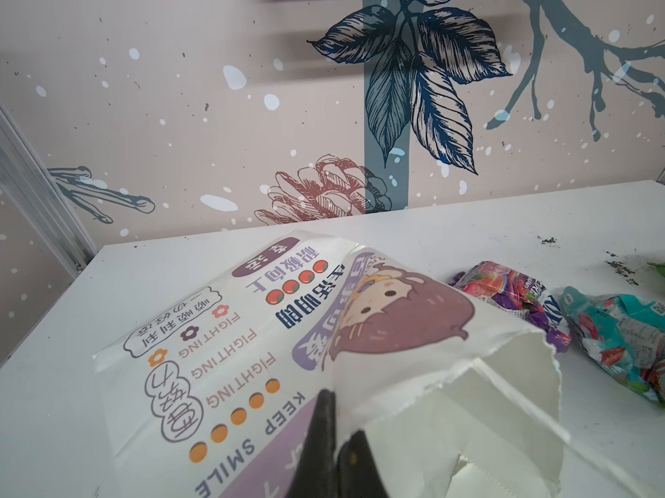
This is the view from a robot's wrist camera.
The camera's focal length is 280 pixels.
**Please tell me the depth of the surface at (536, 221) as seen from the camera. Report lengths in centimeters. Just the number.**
50.0

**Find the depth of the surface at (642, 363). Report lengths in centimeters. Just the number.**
26.7

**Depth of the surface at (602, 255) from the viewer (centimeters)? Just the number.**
42.4

